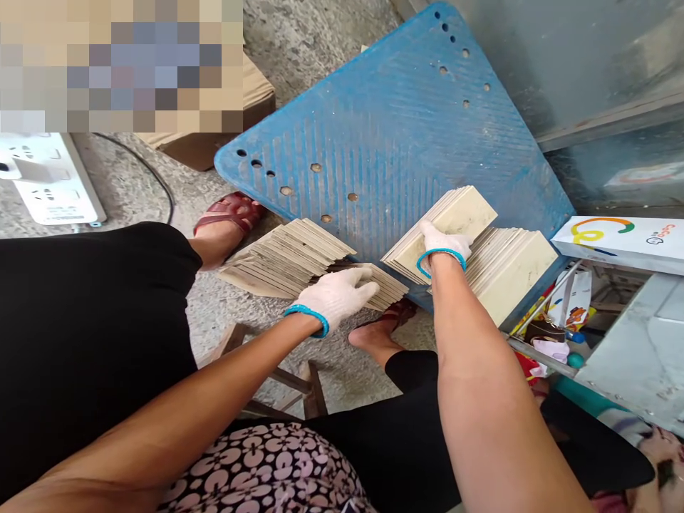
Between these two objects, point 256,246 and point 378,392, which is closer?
point 256,246

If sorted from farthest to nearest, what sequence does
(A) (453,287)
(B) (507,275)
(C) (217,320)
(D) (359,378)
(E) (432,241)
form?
(D) (359,378)
(C) (217,320)
(B) (507,275)
(E) (432,241)
(A) (453,287)

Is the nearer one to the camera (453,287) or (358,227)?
(453,287)

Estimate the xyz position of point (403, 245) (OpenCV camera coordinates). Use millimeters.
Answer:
(115, -28, 429)

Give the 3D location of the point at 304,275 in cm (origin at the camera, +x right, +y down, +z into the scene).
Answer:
(-5.7, 4.0, 40.1)

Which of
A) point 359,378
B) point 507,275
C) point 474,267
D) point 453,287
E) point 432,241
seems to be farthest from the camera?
point 359,378

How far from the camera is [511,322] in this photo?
2.072 feet

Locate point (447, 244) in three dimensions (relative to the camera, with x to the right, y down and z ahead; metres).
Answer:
(0.165, -0.024, 0.350)

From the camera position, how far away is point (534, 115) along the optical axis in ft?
1.555

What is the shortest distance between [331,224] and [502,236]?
362 mm

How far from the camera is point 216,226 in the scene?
51.3 cm

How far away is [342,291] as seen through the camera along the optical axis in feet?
0.994

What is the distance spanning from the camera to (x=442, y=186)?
1.525 feet

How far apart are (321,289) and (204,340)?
461mm

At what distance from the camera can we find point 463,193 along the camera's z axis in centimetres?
42.2

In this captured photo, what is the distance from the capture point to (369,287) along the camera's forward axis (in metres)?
0.338

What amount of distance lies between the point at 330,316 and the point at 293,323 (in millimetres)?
41

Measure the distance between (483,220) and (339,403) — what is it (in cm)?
80.2

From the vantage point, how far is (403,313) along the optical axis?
0.677m

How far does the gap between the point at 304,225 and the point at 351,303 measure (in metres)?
0.170

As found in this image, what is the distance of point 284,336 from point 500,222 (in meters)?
0.561

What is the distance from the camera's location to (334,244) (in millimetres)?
391
